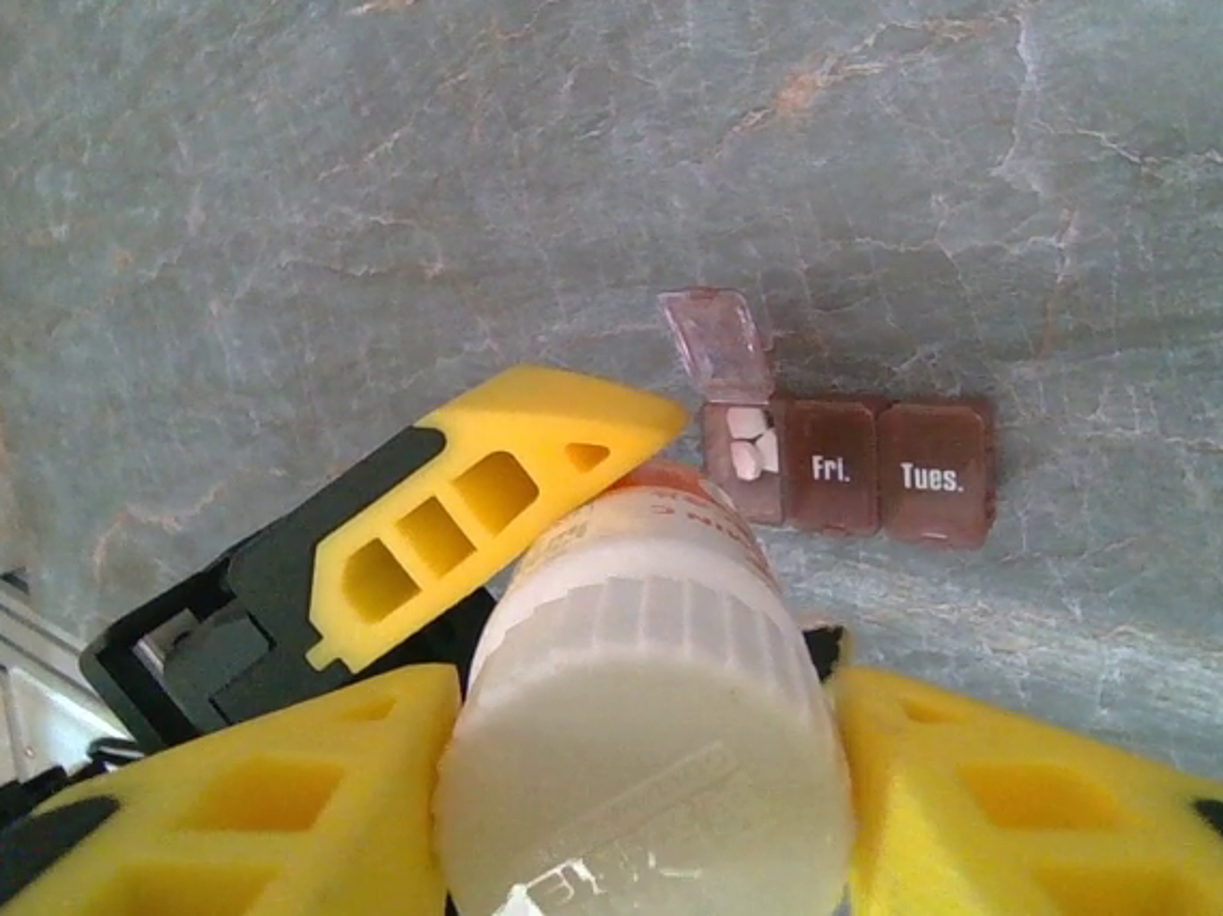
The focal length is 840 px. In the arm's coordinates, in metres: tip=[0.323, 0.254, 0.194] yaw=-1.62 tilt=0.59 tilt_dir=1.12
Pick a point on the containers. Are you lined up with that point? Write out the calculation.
Containers: pixel (880, 469)
Going straight down, the gripper lands at: (654, 709)
Error right in the image ~ -0.020 m (measured in the arm's xy plane; from this camera angle, the point appears right of the landing spot)
Error up in the image ~ -0.019 m (measured in the arm's xy plane; from this camera angle, the point appears above the landing spot)
Image right, in the arm's axes = (cos(yaw), sin(yaw)) = (cos(-1.62), sin(-1.62)) = (-0.049, -0.999)
Image up, in the arm's axes = (-sin(yaw), cos(yaw)) = (0.999, -0.049)
Move = error right * image right + error up * image up = -0.020 * (-0.049, -0.999) + (-0.019) * (0.999, -0.049) = (-0.018, 0.021) m
Goal = tip + move = (0.323, 0.254) + (-0.018, 0.021) = (0.305, 0.275) m
Length of the move = sqrt((-0.018)**2 + 0.021**2) = 0.028 m
Lined up (within 0.02 m)? 0.028 >= 0.02, so no
